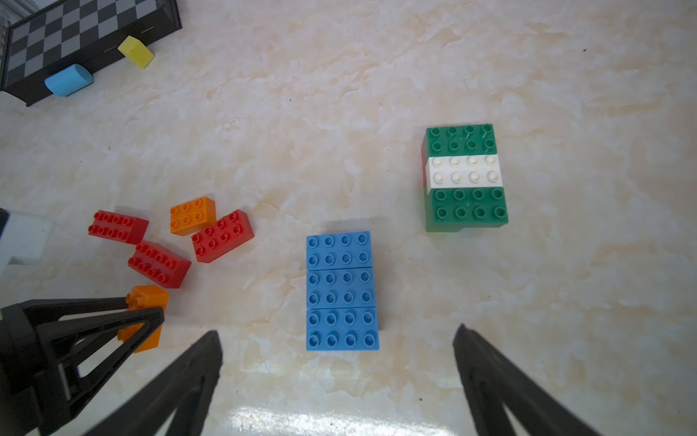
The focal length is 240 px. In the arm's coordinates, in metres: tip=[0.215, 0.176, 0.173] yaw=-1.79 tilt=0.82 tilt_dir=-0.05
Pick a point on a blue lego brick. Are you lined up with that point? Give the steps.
Blue lego brick: pixel (339, 329)
Going straight down, the gripper lands at: (368, 325)
Gap right in the image ≈ -0.025 m
Gap up in the image ≈ -0.003 m
Image right, in the arm's axes = (cos(yaw), sin(yaw)) = (cos(-1.79), sin(-1.79)) = (-0.217, -0.976)
Image up, in the arm's axes = (-sin(yaw), cos(yaw)) = (0.976, -0.217)
Move = gap right * image right + gap up * image up = -0.025 * (-0.217, -0.976) + (-0.003) * (0.976, -0.217) = (0.002, 0.025) m
New position = tip + move = (0.215, 0.176) + (0.002, 0.025) = (0.217, 0.201) m
Length of the move = sqrt(0.002^2 + 0.025^2) = 0.025 m
Lined up (within 0.02 m)? 0.025 >= 0.02, so no
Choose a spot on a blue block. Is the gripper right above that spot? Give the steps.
Blue block: pixel (337, 288)
Going straight down, the gripper lands at: (368, 325)
Gap right in the image ≈ -0.028 m
Gap up in the image ≈ 0.029 m
Image right, in the arm's axes = (cos(yaw), sin(yaw)) = (cos(-1.79), sin(-1.79)) = (-0.217, -0.976)
Image up, in the arm's axes = (-sin(yaw), cos(yaw)) = (0.976, -0.217)
Move = gap right * image right + gap up * image up = -0.028 * (-0.217, -0.976) + 0.029 * (0.976, -0.217) = (0.034, 0.021) m
New position = tip + move = (0.215, 0.176) + (0.034, 0.021) = (0.249, 0.197) m
Length of the move = sqrt(0.034^2 + 0.021^2) = 0.040 m
Lined up (within 0.02 m)? 0.040 >= 0.02, so no
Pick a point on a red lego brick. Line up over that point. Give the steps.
Red lego brick: pixel (228, 233)
Going straight down, the gripper lands at: (368, 325)
Gap right in the image ≈ -0.159 m
Gap up in the image ≈ 0.085 m
Image right, in the arm's axes = (cos(yaw), sin(yaw)) = (cos(-1.79), sin(-1.79)) = (-0.217, -0.976)
Image up, in the arm's axes = (-sin(yaw), cos(yaw)) = (0.976, -0.217)
Move = gap right * image right + gap up * image up = -0.159 * (-0.217, -0.976) + 0.085 * (0.976, -0.217) = (0.117, 0.137) m
New position = tip + move = (0.215, 0.176) + (0.117, 0.137) = (0.332, 0.313) m
Length of the move = sqrt(0.117^2 + 0.137^2) = 0.180 m
Lined up before the move (within 0.02 m)? 0.180 >= 0.02, so no
